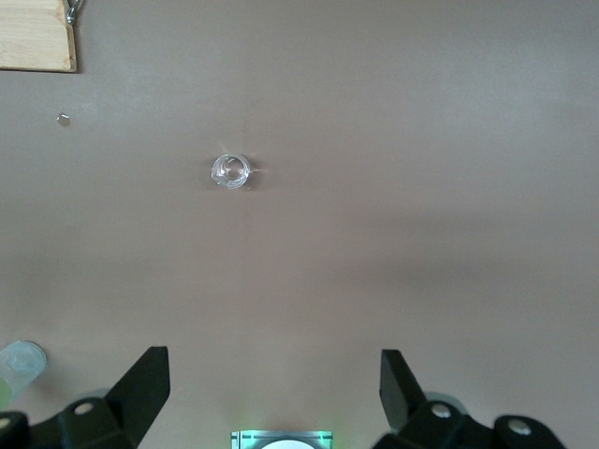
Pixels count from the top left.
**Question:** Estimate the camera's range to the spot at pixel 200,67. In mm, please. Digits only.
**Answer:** 522

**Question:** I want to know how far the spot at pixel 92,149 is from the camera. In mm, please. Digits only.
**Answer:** 545

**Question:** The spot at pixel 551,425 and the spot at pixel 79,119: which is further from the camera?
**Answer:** spot at pixel 551,425

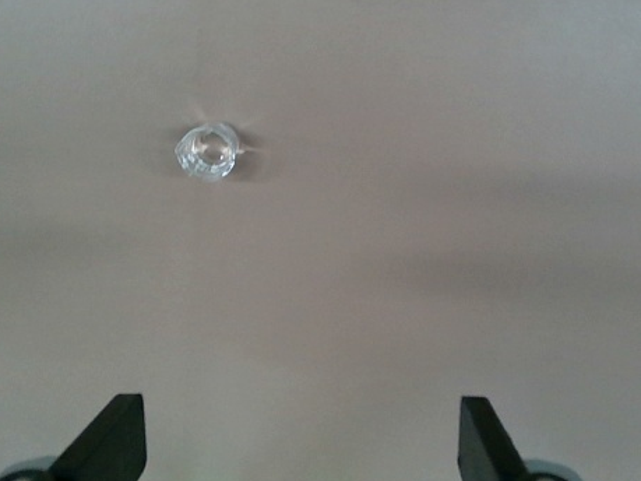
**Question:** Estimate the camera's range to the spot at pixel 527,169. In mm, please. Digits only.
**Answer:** 540

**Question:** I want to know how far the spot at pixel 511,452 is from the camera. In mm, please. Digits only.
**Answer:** 120

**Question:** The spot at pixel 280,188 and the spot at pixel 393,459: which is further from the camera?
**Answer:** spot at pixel 393,459

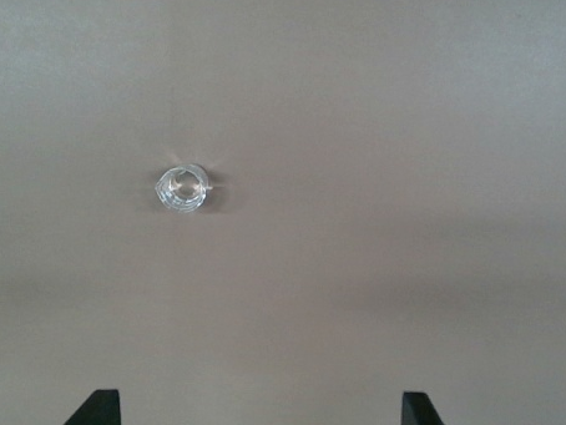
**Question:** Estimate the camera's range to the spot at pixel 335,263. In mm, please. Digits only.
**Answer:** 593

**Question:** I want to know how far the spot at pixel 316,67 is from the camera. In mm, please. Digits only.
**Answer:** 542

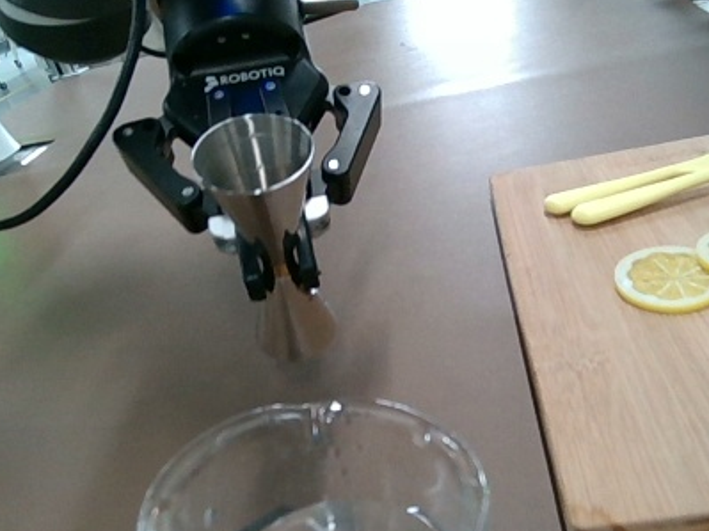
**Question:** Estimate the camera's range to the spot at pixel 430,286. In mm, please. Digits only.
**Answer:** 437

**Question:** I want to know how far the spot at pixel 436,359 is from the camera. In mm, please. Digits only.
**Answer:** 372

